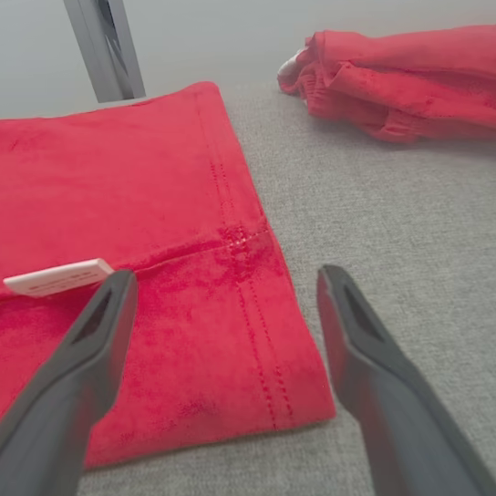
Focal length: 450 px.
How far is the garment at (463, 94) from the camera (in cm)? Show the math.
True size ≈ 5.0 cm
Edges: (461, 136), (468, 26)
Size in pixels = √((468 - 461)² + (136 - 26)²) = 110 px
Depth = focal length × true size / size in pixels = 450 × 5.0 / 110 = 20.5 cm
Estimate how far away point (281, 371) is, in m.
0.133
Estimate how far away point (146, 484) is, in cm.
12.2
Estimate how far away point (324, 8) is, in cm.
56.5
